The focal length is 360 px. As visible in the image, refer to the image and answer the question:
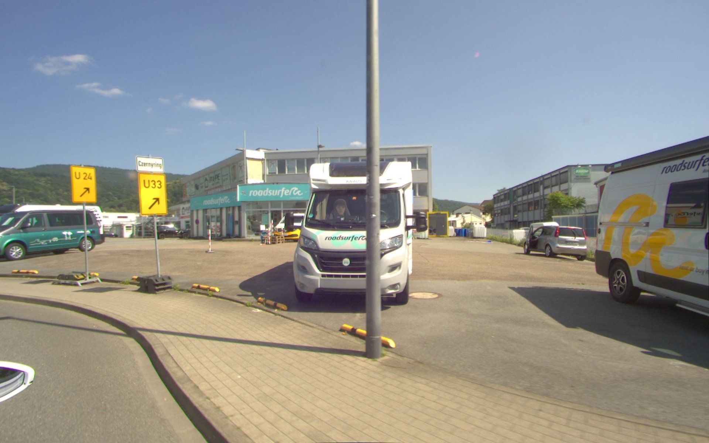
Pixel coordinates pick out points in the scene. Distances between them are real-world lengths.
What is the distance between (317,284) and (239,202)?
96.1 feet

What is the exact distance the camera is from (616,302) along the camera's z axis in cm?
680

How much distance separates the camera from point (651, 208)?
596cm

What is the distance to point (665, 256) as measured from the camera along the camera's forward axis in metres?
5.51

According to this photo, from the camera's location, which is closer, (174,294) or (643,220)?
(643,220)

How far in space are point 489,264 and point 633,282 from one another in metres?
6.72

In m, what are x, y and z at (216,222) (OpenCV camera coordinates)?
(-13.56, -0.57, 35.67)

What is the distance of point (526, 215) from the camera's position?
247 feet

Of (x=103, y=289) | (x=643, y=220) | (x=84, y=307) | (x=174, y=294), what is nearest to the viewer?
(x=643, y=220)

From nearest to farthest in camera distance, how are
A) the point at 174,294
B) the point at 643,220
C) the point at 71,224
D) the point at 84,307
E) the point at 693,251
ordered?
1. the point at 693,251
2. the point at 643,220
3. the point at 84,307
4. the point at 174,294
5. the point at 71,224

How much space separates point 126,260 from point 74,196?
4.16 meters

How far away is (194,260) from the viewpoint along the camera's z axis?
43.3ft

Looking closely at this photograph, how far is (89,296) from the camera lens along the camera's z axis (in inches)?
310

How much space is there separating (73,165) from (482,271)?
11.5 metres

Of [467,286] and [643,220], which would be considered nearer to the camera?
[643,220]

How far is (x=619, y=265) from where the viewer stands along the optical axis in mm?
6720

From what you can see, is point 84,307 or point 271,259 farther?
point 271,259

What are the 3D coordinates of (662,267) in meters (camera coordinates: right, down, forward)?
(4.74, 0.59, 5.59)

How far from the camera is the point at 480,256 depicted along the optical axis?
55.6 feet

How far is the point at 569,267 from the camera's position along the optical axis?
43.0ft

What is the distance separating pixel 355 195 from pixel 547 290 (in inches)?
181

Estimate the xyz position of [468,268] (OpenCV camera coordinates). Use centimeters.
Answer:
(369, 125, 1183)

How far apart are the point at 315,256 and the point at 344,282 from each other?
62cm
